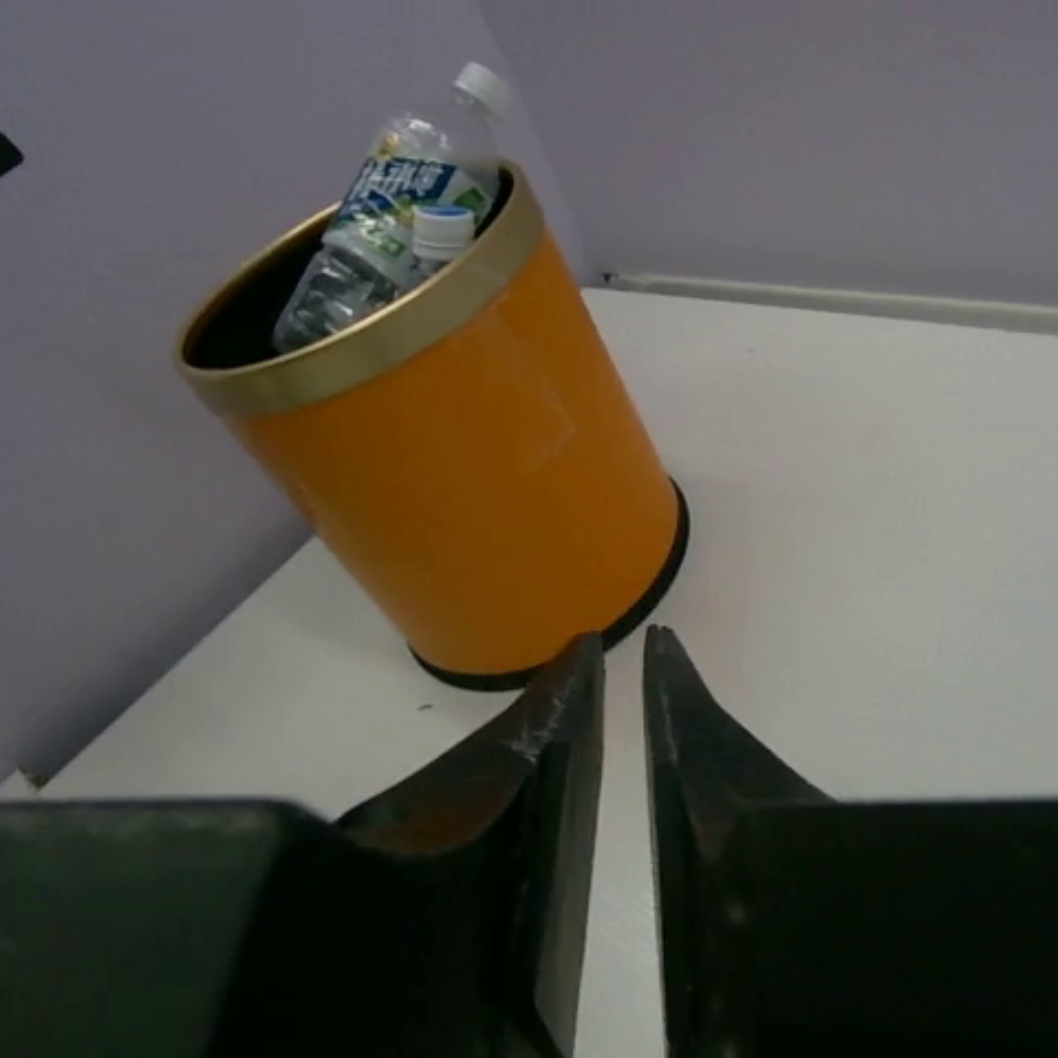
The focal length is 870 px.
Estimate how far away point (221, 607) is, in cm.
78.2
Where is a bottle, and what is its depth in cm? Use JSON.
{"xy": [433, 159], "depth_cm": 46.8}
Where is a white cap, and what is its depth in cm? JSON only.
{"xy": [477, 78], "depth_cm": 48.4}
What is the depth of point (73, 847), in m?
0.035
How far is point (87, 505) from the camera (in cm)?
68.7
